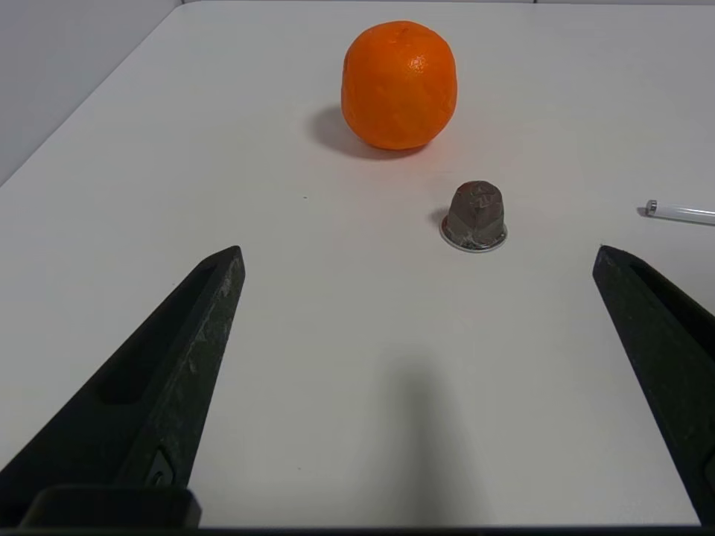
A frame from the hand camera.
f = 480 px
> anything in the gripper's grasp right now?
no, nothing between the jaws
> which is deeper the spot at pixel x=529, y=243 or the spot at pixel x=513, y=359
The spot at pixel x=529, y=243.
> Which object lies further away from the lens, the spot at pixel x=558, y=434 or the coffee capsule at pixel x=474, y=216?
The coffee capsule at pixel x=474, y=216.
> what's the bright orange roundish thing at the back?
looks like an orange or mandarin
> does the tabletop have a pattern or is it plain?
It's plain white with no printed pattern, just a faint dark blurry streak near the front.
